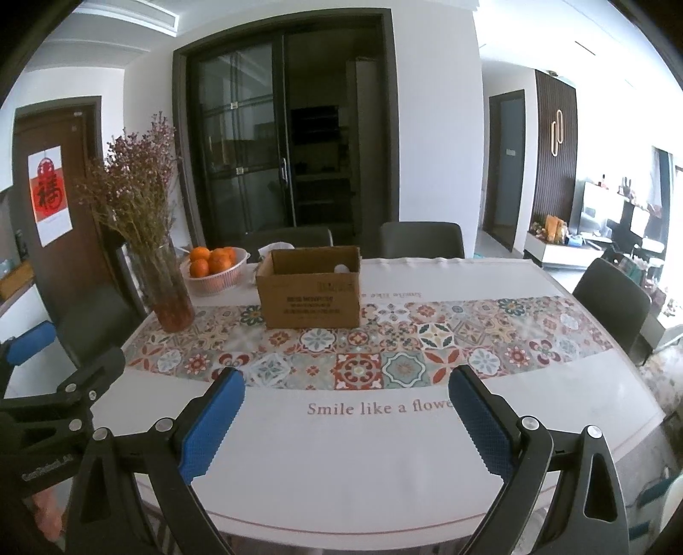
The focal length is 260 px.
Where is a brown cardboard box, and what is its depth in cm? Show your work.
Location: (302, 291)
Edge pixels: (257, 287), (359, 287)
Span in the image = 359 - 257 = 102 px
True span ≈ 22.9 cm
Distance from the camera = focal length * true span / span in the image = 260 * 22.9 / 102 = 58.4 cm
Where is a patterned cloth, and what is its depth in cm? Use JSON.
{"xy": [409, 343], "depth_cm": 57.3}
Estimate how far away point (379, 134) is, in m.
1.598
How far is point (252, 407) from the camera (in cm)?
43.4
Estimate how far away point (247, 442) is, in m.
0.369
